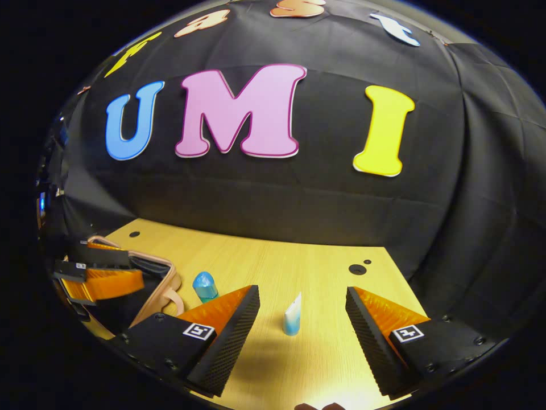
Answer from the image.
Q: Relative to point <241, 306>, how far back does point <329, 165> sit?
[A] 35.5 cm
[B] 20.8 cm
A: [A]
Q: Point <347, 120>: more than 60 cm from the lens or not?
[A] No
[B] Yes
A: [A]
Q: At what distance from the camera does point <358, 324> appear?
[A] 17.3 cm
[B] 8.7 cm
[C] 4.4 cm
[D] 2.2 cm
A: [B]
